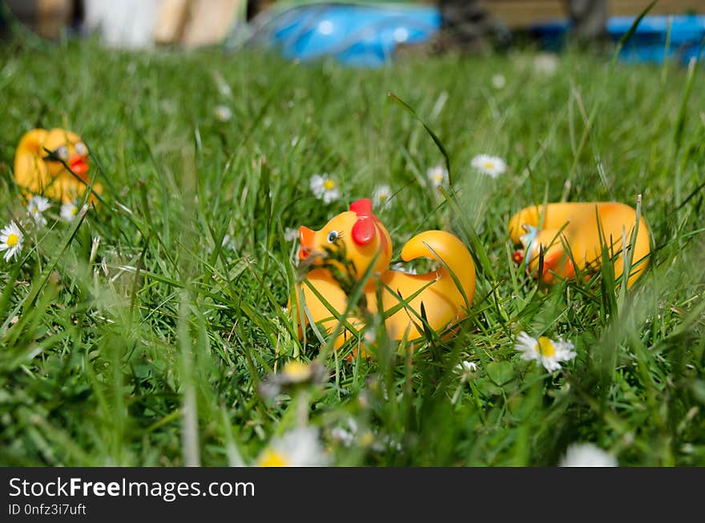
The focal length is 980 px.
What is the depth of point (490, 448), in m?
0.329
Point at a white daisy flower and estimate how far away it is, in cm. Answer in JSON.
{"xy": [295, 450], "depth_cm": 30.7}
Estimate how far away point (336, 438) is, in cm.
32.1
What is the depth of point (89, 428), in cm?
32.0
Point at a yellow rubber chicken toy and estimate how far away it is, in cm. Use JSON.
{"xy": [402, 285], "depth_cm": 38.2}
